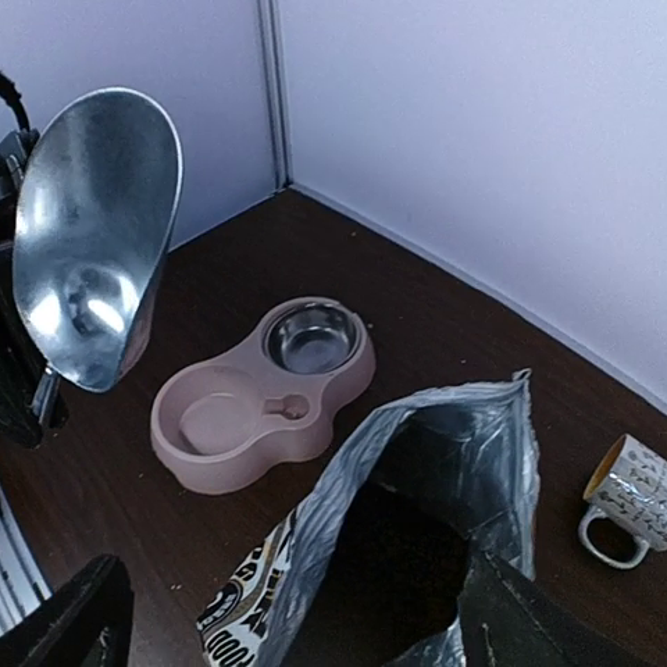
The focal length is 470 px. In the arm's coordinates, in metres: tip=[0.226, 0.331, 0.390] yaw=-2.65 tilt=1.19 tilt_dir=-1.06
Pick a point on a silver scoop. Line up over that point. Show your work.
Silver scoop: pixel (103, 174)
Spot straight below the gripper: below the image
Gap right in the image ≈ -0.051 m
Gap up in the image ≈ 0.094 m
Image right, in the arm's axes = (cos(yaw), sin(yaw)) = (cos(-2.65), sin(-2.65)) = (-0.882, -0.472)
Image up, in the arm's axes = (-sin(yaw), cos(yaw)) = (0.472, -0.882)
Move = gap right × image right + gap up × image up = -0.051 × (-0.882, -0.472) + 0.094 × (0.472, -0.882) = (0.089, -0.059) m
New position = tip + move = (0.226, 0.331) + (0.089, -0.059) = (0.315, 0.272) m
Length of the move = √(0.089² + (-0.059)²) = 0.107 m
Lined up before the move (within 0.02 m)? 0.107 ≥ 0.02, so no
